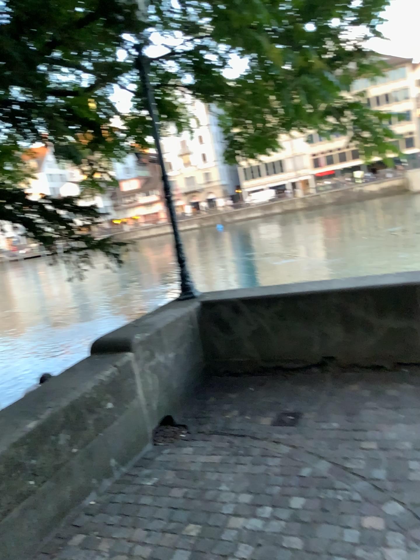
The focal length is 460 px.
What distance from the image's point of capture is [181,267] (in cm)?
473

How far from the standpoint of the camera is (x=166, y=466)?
3.09 meters

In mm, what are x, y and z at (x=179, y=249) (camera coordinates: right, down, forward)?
(-302, -249, 4707)

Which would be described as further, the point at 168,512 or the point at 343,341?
the point at 343,341

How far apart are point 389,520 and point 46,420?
1.83 m

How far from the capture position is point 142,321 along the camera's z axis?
392 cm

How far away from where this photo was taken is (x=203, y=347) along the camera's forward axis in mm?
4543

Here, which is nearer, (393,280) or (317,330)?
(393,280)

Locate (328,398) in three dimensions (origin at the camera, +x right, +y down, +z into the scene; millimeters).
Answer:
(923, 962, 3578)

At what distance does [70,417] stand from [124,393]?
1.83 ft

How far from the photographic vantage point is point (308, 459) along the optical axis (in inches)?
111

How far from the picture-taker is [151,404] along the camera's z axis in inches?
141

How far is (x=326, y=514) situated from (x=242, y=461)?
30.0 inches

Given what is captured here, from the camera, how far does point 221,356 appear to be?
452 cm

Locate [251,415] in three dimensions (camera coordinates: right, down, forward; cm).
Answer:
(33, 110, 359)

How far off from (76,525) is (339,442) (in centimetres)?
164

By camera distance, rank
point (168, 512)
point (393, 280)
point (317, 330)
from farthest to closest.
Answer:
1. point (317, 330)
2. point (393, 280)
3. point (168, 512)

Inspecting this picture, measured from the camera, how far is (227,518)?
2.40 m

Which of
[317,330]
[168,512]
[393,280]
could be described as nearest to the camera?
[168,512]

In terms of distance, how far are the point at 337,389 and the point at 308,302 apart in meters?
0.78

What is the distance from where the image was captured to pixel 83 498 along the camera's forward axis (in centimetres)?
275

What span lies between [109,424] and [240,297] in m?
1.78
